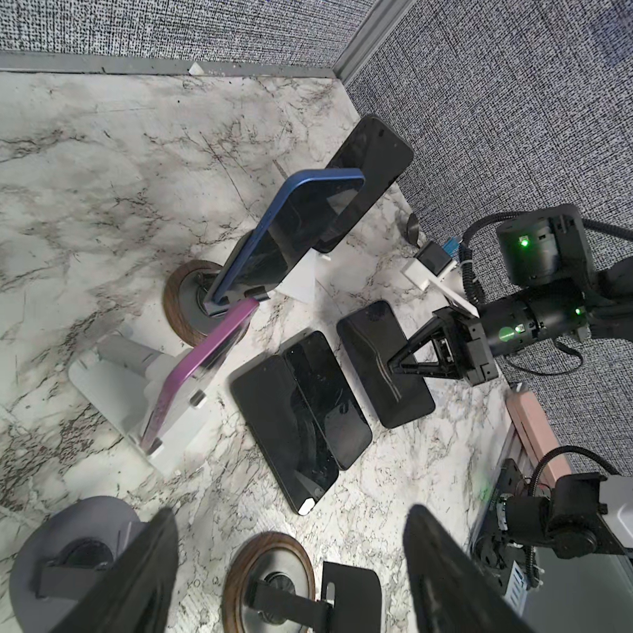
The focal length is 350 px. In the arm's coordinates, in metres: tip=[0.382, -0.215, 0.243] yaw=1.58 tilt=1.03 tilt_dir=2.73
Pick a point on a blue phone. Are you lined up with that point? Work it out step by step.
Blue phone: at (315, 194)
Where the gripper would land if lowered vertically: (110, 512)
Gap right in the image ≈ 0.052 m
Gap up in the image ≈ 0.172 m
Image right, in the arm's axes = (cos(yaw), sin(yaw)) = (cos(1.58), sin(1.58)) = (-0.009, 1.000)
Image up, in the arm's axes = (-sin(yaw), cos(yaw)) = (-1.000, -0.009)
Move = gap right × image right + gap up × image up = 0.052 × (-0.009, 1.000) + 0.172 × (-1.000, -0.009) = (-0.172, 0.050) m
Goal = tip + move = (0.382, -0.215) + (-0.172, 0.050) = (0.210, -0.165) m
Length of the move = √((-0.172)² + 0.050²) = 0.179 m
Lined up (within 0.02 m)? 0.179 ≥ 0.02, so no
